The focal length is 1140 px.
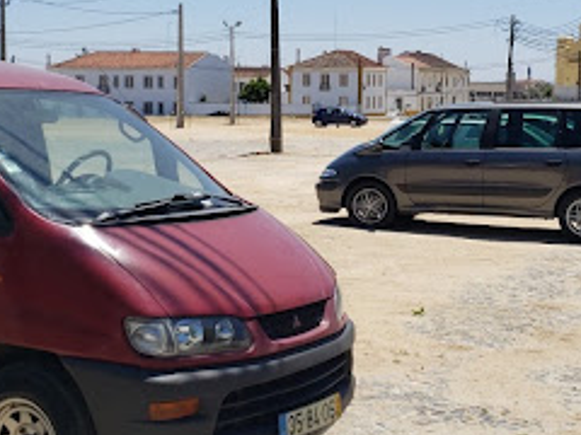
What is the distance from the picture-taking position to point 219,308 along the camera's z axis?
14.6ft

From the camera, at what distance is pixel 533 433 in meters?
6.13

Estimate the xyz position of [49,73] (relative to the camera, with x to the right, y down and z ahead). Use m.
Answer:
(-1.24, -0.74, 5.79)

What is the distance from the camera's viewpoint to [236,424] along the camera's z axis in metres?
4.44

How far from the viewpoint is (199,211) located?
16.6 ft

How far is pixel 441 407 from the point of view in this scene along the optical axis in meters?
6.59

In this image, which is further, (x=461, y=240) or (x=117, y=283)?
(x=461, y=240)

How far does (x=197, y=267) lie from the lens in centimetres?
456

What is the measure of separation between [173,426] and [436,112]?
37.3ft

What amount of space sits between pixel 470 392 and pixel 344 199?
8.80 meters

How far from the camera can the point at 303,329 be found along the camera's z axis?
4799 mm

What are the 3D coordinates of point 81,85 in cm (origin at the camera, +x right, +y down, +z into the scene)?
(-110, -69, 592)

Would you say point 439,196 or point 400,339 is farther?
point 439,196

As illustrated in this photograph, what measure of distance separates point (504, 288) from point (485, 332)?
209 cm

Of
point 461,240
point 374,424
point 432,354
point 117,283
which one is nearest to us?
point 117,283

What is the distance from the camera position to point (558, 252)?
13361mm

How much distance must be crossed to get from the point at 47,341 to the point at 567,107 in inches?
441

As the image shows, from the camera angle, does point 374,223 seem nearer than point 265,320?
No

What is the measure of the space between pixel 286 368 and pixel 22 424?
3.48 ft

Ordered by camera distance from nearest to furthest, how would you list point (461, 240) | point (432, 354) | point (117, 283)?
point (117, 283)
point (432, 354)
point (461, 240)

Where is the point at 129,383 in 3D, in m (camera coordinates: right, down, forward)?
(-0.59, 0.61, 4.23)

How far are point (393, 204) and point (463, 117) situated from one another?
147cm

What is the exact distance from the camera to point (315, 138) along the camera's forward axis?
173 feet
